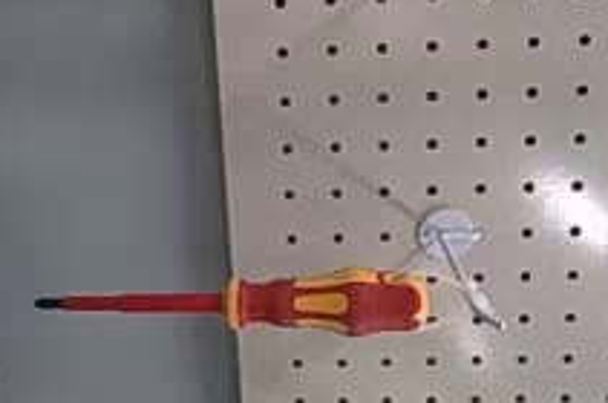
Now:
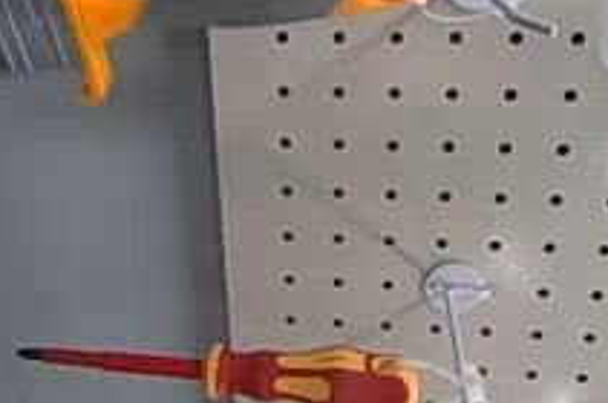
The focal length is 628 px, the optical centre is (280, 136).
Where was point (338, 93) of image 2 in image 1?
[331, 51]
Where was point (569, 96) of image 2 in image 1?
[532, 43]
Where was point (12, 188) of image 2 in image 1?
[15, 176]
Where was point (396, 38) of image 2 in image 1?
out of view
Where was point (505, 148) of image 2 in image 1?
[482, 93]
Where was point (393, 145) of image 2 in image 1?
[383, 97]
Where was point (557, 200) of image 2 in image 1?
[531, 140]
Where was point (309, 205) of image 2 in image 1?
[309, 161]
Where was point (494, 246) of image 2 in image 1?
[479, 189]
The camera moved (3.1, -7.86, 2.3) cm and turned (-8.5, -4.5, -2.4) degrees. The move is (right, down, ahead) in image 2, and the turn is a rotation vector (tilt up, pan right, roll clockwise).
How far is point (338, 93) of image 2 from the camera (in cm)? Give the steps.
In image 1: (331, 51)
Lens distortion: small
Corrected for the turn = (331, 51) rotated by (8.5, 4.5, 2.4) degrees = (389, -45)
Shift in y = -45 − 93 = -138 px
Pixels from centre = -45 − 136 = -181 px
Depth = (focal length × move down − pixels from centre × move ahead) ÷ shift = (628 × (-7.86) − (-181) × 2.3) ÷ (-138) = (-4936.08 − (-416.3)) ÷ (-138) = -4519.78 ÷ (-138) = 32.8 cm
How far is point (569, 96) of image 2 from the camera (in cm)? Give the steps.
In image 1: (532, 43)
Lens distortion: small
Corrected for the turn = (532, 43) rotated by (8.5, 4.5, 2.4) degrees = (607, -48)
Shift in y = -48 − 96 = -144 px
Pixels from centre = -48 − 136 = -184 px
Depth = (focal length × move down − pixels from centre × move ahead) ÷ shift = (628 × (-7.86) − (-184) × 2.3) ÷ (-144) = (-4936.08 − (-423.2)) ÷ (-144) = -4512.88 ÷ (-144) = 31.3 cm
